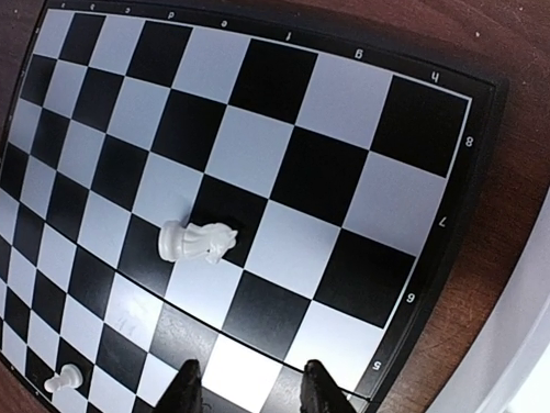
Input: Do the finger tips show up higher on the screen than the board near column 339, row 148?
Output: No.
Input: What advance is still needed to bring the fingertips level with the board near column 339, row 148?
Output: That'd be 7.2 cm.
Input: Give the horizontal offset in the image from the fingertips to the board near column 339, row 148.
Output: For the board near column 339, row 148: 3.4 cm to the right.
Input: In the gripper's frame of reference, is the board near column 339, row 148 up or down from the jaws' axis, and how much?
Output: The up/down offset of the board near column 339, row 148 from the tool axis, in the gripper's frame, is 4.1 cm up.
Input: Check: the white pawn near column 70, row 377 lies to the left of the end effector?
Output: Yes
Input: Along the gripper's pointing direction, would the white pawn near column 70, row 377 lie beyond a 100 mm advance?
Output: No
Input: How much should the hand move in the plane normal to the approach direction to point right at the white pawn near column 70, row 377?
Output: The in-plane displacement from the gripper axis to the white pawn near column 70, row 377 amounts to 10.7 cm to the left and 9.6 cm down.
